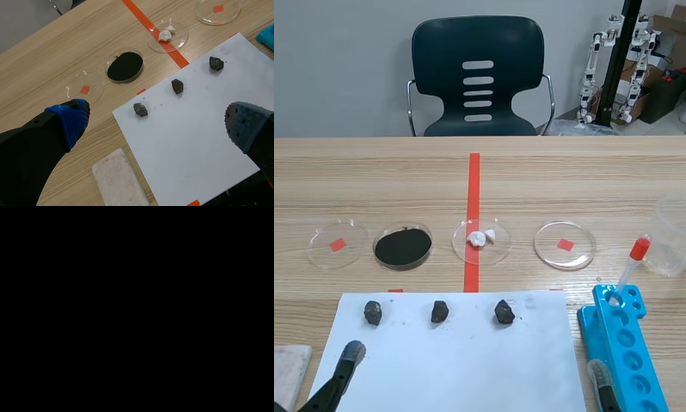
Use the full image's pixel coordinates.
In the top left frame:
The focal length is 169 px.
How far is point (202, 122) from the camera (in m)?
0.287
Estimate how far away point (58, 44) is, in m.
0.462
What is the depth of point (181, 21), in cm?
38.5
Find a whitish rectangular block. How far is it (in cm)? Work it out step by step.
Location: (118, 180)
Opposite edges: (100, 194), (136, 176)
Span in pixels = √((136 - 100)² + (194 - 176)²) = 40 px
Real span ≈ 6.5 cm
Depth = focal length × real span / span in pixels = 169 × 6.5 / 40 = 27.5 cm
